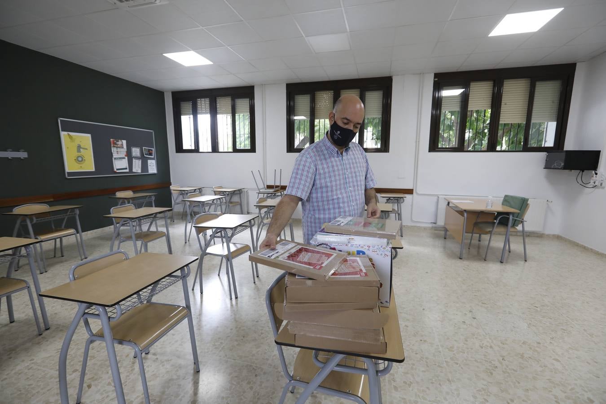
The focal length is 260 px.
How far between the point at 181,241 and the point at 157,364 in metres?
3.11

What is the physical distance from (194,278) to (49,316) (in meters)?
1.24

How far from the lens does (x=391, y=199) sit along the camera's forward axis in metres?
5.30

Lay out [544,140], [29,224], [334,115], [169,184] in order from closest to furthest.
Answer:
[334,115], [29,224], [544,140], [169,184]

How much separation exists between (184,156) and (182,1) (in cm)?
454

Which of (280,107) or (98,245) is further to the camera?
(280,107)

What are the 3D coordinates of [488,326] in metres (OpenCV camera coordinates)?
(1.58, 1.06, 2.19)

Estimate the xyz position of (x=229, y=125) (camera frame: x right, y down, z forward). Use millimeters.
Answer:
(-1876, -1957, 6570)

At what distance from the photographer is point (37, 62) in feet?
13.6

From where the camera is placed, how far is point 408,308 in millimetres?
2451

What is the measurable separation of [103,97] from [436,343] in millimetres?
6753

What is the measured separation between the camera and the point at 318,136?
19.8ft

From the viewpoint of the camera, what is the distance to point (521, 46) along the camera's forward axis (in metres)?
3.94

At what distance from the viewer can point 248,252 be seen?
3602mm

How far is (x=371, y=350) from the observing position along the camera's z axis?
77 centimetres

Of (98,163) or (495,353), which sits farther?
(98,163)

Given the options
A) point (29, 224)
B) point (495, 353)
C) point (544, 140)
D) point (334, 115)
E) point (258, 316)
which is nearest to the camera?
point (334, 115)

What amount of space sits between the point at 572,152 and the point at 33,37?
8.47m

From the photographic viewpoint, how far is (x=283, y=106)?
6.07 meters

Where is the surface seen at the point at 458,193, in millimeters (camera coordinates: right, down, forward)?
(3215, -172, 5312)

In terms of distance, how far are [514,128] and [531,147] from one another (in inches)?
18.2

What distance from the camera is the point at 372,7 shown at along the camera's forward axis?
9.84 ft

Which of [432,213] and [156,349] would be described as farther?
[432,213]
